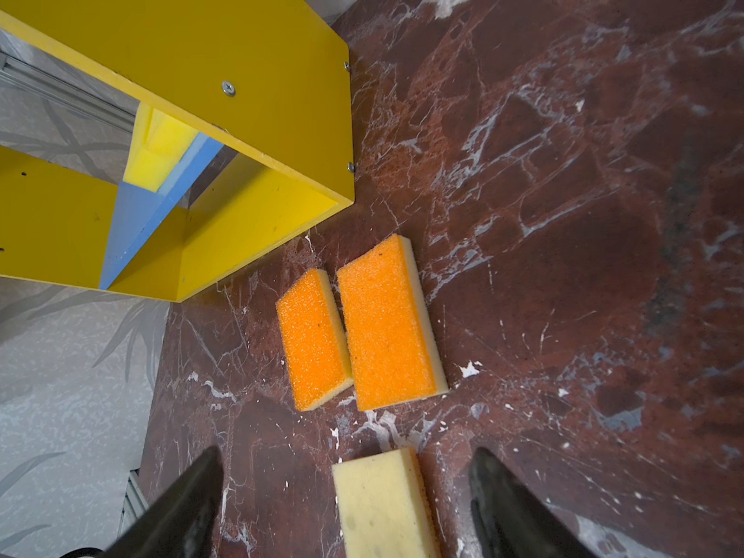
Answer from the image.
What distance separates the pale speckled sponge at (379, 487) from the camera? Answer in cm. 21.6 cm
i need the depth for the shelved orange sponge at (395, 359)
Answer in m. 0.228 m
